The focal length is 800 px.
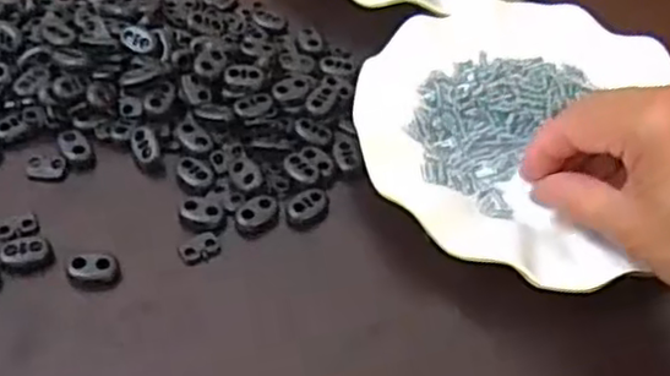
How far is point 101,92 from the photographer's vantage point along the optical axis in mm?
403

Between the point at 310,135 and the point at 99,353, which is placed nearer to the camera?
the point at 99,353

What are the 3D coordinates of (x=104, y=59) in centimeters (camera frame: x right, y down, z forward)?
(-11.7, -6.5, 41.4)

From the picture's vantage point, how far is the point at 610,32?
0.45 metres

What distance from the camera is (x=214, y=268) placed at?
35.8 centimetres

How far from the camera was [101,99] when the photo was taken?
402 mm

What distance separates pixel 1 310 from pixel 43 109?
4.30 inches

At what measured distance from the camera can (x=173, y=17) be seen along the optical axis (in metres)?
0.45

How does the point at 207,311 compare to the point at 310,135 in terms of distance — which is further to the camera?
the point at 310,135

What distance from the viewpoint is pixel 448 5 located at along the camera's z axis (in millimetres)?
457

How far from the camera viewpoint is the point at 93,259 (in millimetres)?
348

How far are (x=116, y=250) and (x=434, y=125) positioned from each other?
0.17 meters

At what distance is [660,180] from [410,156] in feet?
0.42

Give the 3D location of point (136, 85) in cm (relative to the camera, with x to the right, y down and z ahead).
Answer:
(-9.9, -5.1, 40.7)

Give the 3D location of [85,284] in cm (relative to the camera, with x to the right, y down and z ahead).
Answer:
(-10.7, 4.2, 34.6)

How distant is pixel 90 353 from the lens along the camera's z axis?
12.91 inches

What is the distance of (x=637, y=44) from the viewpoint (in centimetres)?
44.5

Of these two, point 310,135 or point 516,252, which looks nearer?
point 516,252

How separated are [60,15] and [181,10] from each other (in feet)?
0.21

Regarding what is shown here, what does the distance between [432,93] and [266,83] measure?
0.284 feet

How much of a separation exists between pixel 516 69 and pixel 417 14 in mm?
63
